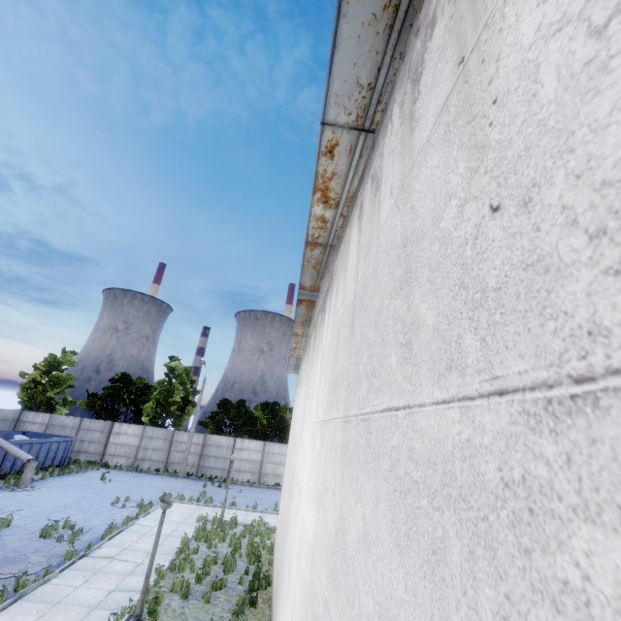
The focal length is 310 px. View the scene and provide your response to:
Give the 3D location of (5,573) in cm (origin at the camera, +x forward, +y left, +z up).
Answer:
(948, 932, -805)

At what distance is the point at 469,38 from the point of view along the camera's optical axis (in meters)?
1.33

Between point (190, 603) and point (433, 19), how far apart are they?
1355cm

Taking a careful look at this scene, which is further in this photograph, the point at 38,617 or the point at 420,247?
the point at 38,617

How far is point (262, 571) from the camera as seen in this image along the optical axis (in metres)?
11.8

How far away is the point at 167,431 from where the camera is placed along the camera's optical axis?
29.8 m

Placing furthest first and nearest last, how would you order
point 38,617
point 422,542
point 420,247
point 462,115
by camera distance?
point 38,617 → point 420,247 → point 462,115 → point 422,542

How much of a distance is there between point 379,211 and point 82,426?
3641cm

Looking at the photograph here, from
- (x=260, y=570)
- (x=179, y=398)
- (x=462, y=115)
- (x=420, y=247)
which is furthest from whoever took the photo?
(x=179, y=398)

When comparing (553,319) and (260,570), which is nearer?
(553,319)

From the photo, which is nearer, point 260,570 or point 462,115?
point 462,115

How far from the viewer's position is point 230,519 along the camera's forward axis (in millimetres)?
16719

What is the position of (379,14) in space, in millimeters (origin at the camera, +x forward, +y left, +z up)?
(2328, -520, 2223)

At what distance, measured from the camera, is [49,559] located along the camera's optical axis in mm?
10711

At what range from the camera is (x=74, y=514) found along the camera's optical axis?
15219 millimetres

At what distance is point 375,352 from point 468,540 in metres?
1.27

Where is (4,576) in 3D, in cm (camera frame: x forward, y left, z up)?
(926, 913, -794)

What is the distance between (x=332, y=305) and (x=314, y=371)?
1957 millimetres

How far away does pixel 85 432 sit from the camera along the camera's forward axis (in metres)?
29.0

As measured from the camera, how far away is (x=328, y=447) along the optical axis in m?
3.35

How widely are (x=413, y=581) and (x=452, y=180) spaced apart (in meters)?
1.53

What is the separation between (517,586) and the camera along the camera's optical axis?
0.67 m

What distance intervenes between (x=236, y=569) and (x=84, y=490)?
1397cm
